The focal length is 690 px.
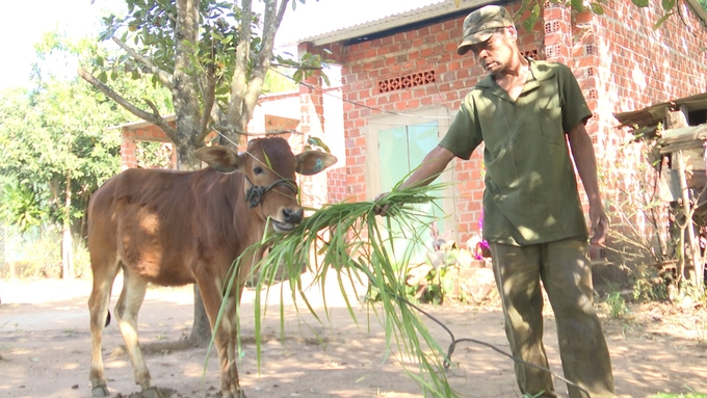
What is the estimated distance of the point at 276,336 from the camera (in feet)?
21.9

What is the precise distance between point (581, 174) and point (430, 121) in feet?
22.8

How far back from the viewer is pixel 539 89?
3338mm

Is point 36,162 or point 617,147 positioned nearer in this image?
point 617,147

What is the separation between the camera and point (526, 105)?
335 centimetres

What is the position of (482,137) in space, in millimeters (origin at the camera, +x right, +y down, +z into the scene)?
(663, -314, 3561)

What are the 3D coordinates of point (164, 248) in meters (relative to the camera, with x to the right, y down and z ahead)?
(-1.31, 0.35, 4.84)

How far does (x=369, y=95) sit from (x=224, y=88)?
201 inches

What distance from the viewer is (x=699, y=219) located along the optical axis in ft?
24.7

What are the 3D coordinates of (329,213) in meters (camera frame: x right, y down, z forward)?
(-0.12, 0.07, 3.29)

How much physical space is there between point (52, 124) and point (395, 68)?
1148 centimetres

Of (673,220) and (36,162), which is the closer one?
(673,220)

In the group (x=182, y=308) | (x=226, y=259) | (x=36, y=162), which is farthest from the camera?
(x=36, y=162)

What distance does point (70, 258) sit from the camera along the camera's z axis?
17.4 metres

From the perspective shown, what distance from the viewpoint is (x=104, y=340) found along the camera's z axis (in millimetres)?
6895

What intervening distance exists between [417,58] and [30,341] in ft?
21.4

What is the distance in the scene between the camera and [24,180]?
59.6 ft

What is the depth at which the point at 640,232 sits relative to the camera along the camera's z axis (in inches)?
335

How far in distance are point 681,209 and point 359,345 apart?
3.82m

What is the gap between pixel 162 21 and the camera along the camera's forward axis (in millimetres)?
6445

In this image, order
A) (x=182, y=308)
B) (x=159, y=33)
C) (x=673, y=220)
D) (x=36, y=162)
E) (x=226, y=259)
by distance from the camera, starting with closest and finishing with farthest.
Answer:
1. (x=226, y=259)
2. (x=159, y=33)
3. (x=673, y=220)
4. (x=182, y=308)
5. (x=36, y=162)

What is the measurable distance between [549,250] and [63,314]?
28.1 ft

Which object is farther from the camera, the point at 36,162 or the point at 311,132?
the point at 36,162
